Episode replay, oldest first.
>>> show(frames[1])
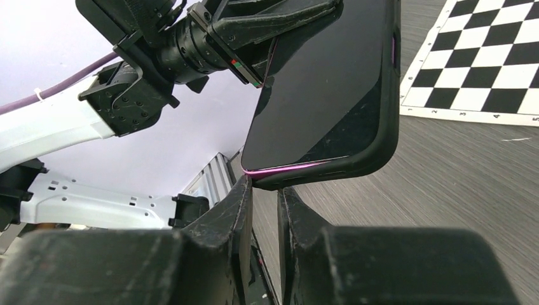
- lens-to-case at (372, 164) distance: 92 mm.
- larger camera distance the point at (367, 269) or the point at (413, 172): The point at (413, 172).
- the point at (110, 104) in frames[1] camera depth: 275 mm.
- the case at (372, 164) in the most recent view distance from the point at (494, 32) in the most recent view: 458 mm.
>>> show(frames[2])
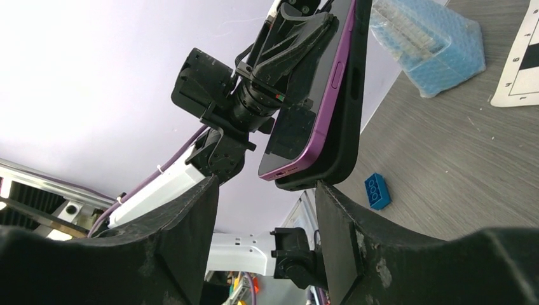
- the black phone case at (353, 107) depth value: 139 mm.
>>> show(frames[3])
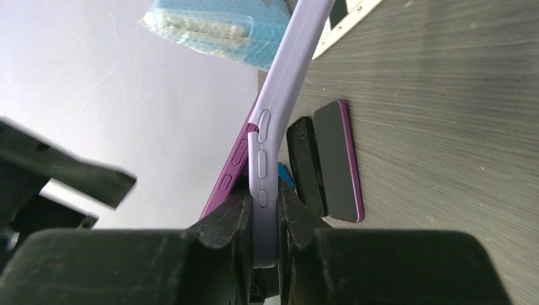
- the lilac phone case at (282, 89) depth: 109 mm.
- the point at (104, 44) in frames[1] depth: 567 mm.
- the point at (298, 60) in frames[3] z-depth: 108 mm.
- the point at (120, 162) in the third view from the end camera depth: 712 mm.
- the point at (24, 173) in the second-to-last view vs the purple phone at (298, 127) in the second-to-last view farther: The point at (24, 173) in the second-to-last view.
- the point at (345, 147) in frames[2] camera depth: 133 mm.
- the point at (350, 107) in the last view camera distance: 317 mm.
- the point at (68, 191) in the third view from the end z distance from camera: 380 mm.
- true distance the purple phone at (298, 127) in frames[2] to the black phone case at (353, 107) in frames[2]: 32 mm.
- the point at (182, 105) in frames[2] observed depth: 337 mm.
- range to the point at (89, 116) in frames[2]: 674 mm.
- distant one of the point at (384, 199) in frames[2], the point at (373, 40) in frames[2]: The point at (373, 40) in frames[2].
